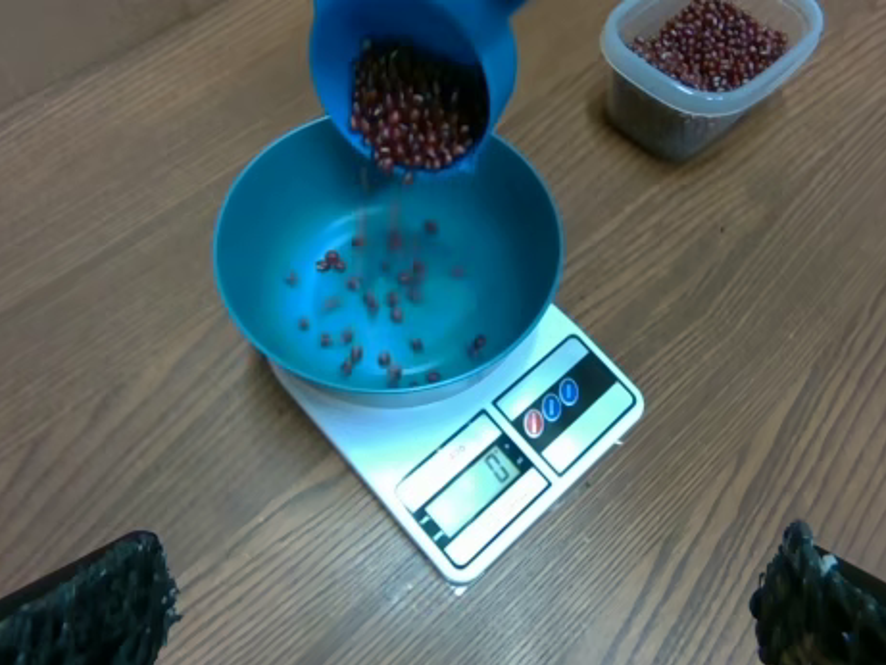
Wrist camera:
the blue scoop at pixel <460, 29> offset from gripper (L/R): Left 0.6 centimetres.
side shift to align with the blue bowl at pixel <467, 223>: Left 0.6 centimetres.
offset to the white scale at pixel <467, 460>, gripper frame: Left 0.5 centimetres, down 13.1 centimetres, forward 20.6 centimetres.
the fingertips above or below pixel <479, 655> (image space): Above.
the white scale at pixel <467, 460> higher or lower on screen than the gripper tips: Higher.
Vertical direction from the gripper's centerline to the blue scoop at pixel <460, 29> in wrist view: Up.
